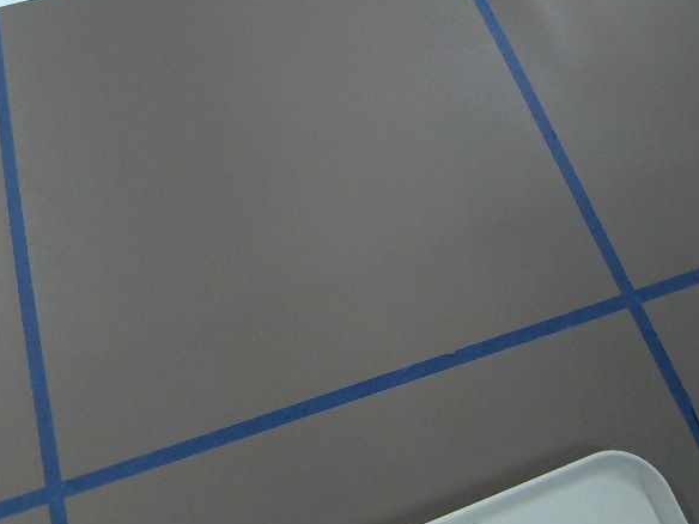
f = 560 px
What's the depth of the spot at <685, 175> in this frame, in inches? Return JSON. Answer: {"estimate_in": 16.3}
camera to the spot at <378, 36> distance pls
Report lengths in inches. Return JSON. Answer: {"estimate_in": 18.0}
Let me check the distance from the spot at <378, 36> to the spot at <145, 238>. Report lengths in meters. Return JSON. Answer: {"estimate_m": 0.247}
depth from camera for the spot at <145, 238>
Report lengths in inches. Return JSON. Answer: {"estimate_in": 16.0}
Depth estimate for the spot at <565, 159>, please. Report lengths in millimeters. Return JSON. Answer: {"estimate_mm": 419}
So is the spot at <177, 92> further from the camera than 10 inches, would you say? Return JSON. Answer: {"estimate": true}
